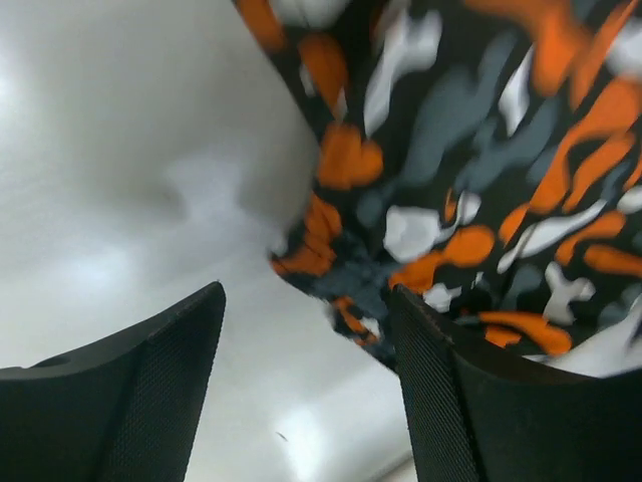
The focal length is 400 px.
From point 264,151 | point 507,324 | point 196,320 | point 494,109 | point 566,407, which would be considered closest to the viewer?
point 566,407

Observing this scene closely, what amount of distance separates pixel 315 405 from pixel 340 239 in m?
0.158

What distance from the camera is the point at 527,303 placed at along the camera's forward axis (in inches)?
8.90

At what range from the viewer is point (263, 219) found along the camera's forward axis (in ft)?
0.581

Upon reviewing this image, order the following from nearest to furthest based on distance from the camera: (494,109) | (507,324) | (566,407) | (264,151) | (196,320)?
(566,407)
(196,320)
(494,109)
(264,151)
(507,324)

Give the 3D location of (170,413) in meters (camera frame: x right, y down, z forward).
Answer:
(-0.036, 0.042, 0.095)

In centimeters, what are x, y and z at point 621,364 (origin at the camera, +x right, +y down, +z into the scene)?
(41.9, 16.8, 53.7)

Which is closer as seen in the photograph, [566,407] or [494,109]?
[566,407]

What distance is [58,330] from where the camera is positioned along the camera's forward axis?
162 millimetres

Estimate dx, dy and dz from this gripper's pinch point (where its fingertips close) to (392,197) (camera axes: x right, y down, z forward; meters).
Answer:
(0.034, -0.034, 0.001)

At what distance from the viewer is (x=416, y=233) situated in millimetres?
160

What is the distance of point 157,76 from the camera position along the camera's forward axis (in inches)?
5.11

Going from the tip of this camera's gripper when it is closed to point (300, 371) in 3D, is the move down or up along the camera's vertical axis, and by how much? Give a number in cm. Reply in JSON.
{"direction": "down", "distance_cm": 6.4}

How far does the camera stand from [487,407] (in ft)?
0.201

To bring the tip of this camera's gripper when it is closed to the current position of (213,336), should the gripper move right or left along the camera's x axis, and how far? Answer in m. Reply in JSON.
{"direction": "left", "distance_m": 0.029}

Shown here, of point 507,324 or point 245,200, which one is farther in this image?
point 507,324

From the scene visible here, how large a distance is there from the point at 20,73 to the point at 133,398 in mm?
101

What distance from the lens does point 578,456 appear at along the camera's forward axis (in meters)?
0.045

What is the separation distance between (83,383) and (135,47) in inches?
4.15

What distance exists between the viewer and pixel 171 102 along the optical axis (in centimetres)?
13.6

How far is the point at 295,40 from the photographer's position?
0.143 m

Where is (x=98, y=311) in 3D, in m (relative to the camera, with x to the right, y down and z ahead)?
(-0.093, 0.029, 0.165)

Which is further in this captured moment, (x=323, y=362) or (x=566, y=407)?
(x=323, y=362)

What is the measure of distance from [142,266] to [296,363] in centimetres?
11.6

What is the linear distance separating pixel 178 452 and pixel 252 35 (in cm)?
13.1

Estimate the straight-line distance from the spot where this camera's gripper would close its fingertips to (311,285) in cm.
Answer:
3.3

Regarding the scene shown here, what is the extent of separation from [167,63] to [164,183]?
4.3cm
